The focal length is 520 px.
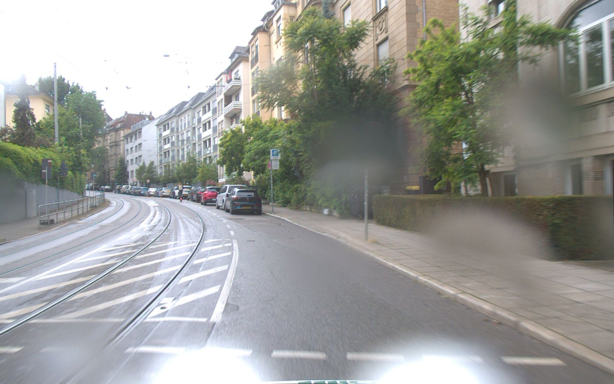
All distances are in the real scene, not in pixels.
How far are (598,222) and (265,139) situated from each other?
112ft

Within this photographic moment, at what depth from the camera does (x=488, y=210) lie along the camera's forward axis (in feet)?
37.8

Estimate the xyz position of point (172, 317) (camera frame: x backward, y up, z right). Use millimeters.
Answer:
(-6684, -1592, -1811)

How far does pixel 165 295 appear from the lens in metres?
8.18

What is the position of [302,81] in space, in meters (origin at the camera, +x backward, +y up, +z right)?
(-27.94, 5.54, -0.52)

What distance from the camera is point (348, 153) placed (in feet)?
78.2

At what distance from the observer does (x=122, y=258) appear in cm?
1291

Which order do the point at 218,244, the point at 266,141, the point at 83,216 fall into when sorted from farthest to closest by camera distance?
the point at 266,141
the point at 83,216
the point at 218,244

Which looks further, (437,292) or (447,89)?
(447,89)

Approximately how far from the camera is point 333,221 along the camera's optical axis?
23824 mm

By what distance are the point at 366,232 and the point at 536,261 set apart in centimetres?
793

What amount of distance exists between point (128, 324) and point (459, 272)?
17.8 feet

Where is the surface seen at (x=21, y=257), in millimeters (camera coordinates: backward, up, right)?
(-14155, -1788, -7954)

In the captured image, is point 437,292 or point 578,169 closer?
point 437,292

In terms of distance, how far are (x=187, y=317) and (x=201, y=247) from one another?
26.0ft

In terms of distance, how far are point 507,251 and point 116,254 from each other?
9.78m

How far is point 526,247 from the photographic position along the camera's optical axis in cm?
1015

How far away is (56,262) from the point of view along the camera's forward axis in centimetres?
1261

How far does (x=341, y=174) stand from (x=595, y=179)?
1334cm

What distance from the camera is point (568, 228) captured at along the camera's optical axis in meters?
9.28

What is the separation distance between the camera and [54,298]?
8150 millimetres

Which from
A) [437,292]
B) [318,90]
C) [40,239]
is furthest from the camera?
[318,90]

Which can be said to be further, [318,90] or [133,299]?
[318,90]
